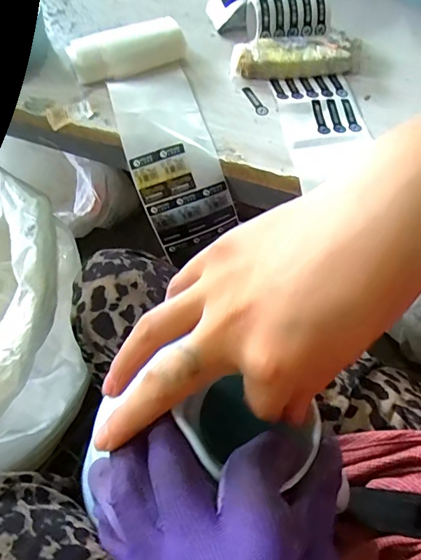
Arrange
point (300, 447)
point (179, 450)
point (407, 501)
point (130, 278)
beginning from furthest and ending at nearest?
point (130, 278) > point (407, 501) > point (300, 447) > point (179, 450)

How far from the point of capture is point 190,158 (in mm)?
474

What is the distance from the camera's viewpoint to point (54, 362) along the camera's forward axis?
50.2 cm

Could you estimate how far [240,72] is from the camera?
1.728 feet

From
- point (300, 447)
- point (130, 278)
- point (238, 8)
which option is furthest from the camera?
point (238, 8)

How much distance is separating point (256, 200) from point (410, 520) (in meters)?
0.337

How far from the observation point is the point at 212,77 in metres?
0.535

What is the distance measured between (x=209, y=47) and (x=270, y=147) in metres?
0.200

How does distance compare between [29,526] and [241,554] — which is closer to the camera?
[241,554]

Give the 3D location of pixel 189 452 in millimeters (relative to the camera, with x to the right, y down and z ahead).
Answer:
(-10, 80, 194)

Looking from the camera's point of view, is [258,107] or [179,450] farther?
[258,107]

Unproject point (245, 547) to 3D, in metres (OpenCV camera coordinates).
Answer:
(0.014, 0.105, 0.165)

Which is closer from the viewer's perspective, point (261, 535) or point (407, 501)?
point (261, 535)

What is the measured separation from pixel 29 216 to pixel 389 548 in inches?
19.69

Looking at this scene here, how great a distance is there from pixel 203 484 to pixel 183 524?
0.059 feet

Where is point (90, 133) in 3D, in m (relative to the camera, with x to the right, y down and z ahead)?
(-0.140, -0.172, 0.488)

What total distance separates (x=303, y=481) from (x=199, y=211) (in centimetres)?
34.8

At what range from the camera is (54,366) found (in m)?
0.501

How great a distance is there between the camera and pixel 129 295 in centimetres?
41.5

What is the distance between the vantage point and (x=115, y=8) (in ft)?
2.037

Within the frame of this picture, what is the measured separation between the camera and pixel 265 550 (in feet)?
0.533

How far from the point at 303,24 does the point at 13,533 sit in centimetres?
64.0

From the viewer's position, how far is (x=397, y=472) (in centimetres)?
35.5
